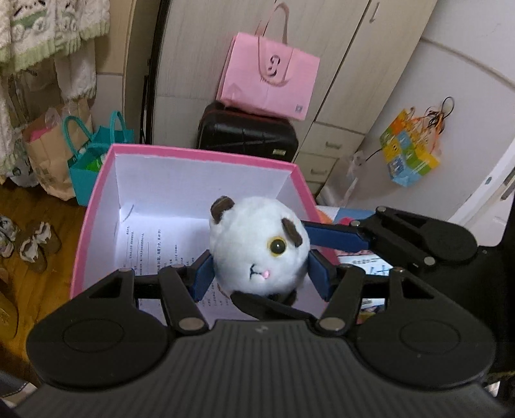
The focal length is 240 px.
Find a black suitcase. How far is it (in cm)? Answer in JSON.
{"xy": [226, 129], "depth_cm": 76.7}
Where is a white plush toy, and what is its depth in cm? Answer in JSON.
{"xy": [258, 240], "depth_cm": 12.8}
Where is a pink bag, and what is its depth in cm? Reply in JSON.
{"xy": [269, 77], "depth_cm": 74.3}
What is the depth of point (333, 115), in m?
1.049
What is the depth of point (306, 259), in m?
0.134
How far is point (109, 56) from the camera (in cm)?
71.6
